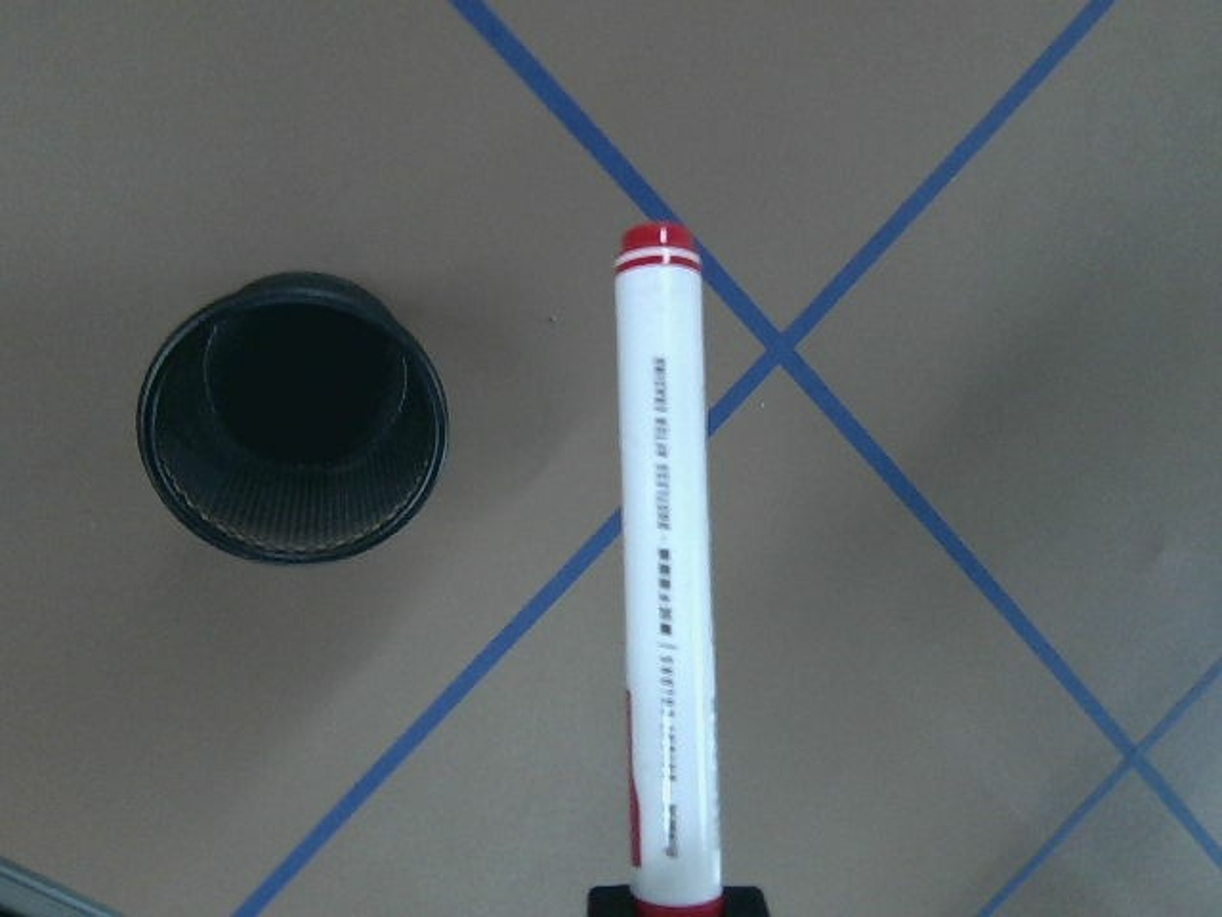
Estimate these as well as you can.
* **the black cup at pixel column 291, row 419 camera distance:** 368 mm
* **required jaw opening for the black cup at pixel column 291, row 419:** 91 mm
